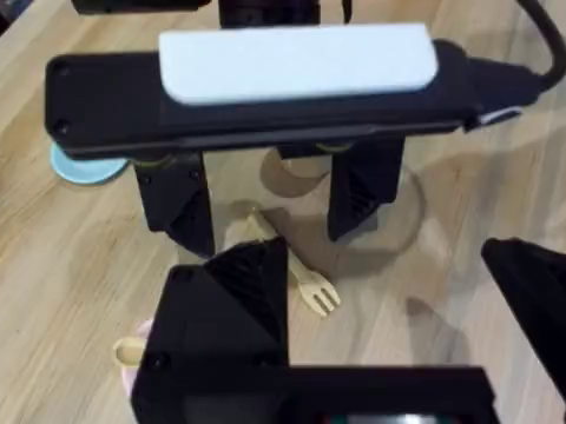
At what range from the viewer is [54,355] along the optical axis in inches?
13.61

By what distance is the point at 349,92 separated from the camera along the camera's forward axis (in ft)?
0.41

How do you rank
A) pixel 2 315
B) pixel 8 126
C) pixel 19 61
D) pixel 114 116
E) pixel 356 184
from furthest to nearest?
1. pixel 19 61
2. pixel 8 126
3. pixel 2 315
4. pixel 356 184
5. pixel 114 116

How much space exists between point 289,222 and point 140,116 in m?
0.28

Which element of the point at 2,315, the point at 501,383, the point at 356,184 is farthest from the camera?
the point at 2,315

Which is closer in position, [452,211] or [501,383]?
[501,383]

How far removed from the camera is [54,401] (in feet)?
1.09

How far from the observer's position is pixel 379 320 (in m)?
0.35

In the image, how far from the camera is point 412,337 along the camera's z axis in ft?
1.12

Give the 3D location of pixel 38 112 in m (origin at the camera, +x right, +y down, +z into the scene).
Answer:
(-0.254, -0.104, 0.452)

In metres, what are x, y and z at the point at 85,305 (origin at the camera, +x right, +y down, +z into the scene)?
(-0.166, 0.079, 0.362)

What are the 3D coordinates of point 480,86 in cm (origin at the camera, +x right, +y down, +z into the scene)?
(6.3, -4.0, 13.7)

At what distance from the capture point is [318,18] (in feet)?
0.76

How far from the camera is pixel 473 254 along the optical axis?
0.37 metres

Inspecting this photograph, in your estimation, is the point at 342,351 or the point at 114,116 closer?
the point at 114,116

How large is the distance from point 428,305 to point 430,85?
262 mm

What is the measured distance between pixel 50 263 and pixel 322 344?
0.25 metres

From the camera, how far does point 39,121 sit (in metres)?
0.45

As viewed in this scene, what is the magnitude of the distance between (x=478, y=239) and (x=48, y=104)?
35.4 centimetres

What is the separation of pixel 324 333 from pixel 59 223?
0.850ft

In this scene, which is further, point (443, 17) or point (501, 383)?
point (443, 17)

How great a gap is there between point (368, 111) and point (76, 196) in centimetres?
35.7

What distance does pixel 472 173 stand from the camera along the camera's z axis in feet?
1.33
